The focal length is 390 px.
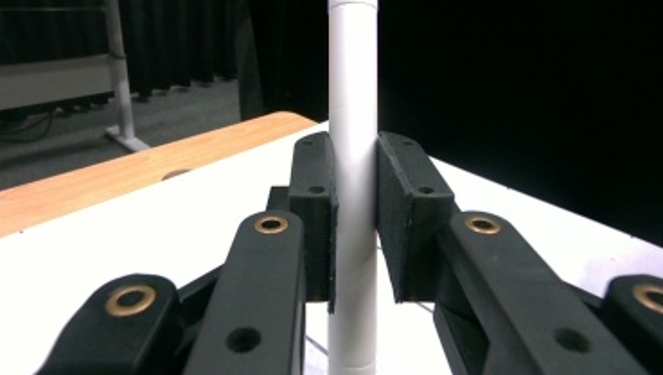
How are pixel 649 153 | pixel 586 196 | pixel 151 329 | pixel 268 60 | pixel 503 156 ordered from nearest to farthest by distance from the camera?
pixel 151 329
pixel 649 153
pixel 586 196
pixel 503 156
pixel 268 60

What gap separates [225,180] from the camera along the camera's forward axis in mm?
387

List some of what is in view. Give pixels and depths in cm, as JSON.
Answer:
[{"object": "stick", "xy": [353, 104], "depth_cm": 9.2}]

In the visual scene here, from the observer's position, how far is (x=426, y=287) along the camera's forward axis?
0.082m

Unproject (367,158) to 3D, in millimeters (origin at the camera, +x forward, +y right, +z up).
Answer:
(96, 9, 7)

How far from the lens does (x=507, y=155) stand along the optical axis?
0.727 m

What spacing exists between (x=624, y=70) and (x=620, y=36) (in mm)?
49

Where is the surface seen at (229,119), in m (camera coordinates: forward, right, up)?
(2.005, -0.530, 0.353)

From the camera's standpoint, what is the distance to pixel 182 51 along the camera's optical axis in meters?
2.200

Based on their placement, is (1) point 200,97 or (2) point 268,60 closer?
(2) point 268,60

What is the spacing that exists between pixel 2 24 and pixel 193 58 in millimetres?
929

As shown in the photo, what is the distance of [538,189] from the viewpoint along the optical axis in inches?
27.69

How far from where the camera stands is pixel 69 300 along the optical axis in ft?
0.794

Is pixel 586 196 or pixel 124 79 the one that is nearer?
pixel 586 196

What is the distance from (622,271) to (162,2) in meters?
2.271

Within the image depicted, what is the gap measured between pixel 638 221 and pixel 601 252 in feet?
1.116

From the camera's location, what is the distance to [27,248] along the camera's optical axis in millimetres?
273

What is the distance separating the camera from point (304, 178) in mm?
81
